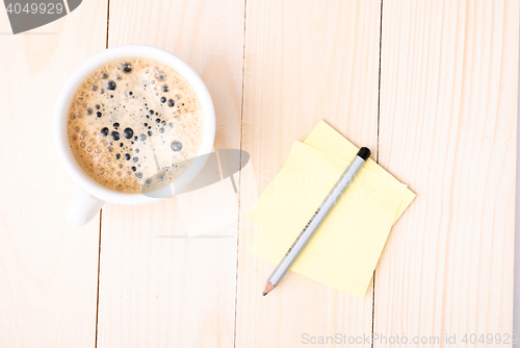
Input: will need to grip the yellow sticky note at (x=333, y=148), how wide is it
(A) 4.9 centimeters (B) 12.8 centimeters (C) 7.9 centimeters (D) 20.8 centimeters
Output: C
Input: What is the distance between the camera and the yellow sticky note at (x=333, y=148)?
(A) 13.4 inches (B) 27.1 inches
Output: A
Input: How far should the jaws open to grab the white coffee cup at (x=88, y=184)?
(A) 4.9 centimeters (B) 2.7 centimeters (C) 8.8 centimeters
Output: C
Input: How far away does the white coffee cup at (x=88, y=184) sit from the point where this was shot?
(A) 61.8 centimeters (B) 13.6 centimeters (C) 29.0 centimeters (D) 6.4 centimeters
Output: C
